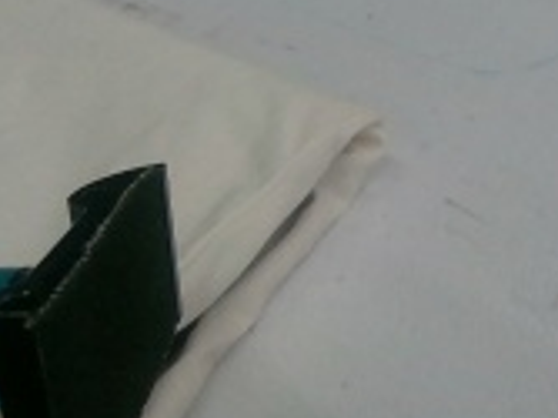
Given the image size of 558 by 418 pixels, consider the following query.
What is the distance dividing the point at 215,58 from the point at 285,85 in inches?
1.30

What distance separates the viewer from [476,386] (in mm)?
168

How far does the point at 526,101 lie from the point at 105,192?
0.188 meters

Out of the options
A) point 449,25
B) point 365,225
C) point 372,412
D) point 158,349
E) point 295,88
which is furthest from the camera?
point 449,25

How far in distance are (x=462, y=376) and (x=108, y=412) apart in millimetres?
109

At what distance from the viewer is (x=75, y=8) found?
0.308 meters

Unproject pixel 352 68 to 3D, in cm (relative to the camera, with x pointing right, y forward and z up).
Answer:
(2.8, 26.8, 5.2)

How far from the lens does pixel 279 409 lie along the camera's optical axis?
0.556 ft

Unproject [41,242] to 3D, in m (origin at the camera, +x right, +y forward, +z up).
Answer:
(-0.065, 0.209, -0.009)

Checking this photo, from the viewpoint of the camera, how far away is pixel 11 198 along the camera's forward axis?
0.735 feet

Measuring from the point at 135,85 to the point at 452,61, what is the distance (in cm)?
11.6

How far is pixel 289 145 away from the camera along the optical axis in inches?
8.73

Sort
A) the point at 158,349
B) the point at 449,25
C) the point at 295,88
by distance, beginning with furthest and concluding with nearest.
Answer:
1. the point at 449,25
2. the point at 295,88
3. the point at 158,349

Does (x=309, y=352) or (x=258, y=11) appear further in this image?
(x=258, y=11)

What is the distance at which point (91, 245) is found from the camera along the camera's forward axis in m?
0.084

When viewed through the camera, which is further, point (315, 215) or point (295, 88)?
point (295, 88)

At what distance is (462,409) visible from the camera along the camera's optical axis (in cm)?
16.4

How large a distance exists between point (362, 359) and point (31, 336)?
0.388 ft

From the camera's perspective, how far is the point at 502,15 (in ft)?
0.946

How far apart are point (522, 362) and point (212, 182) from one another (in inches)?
3.99

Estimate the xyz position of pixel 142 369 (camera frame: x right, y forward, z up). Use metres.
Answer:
(-0.017, 0.093, -0.020)

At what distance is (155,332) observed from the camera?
9.9 centimetres

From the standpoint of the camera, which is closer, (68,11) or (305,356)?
(305,356)
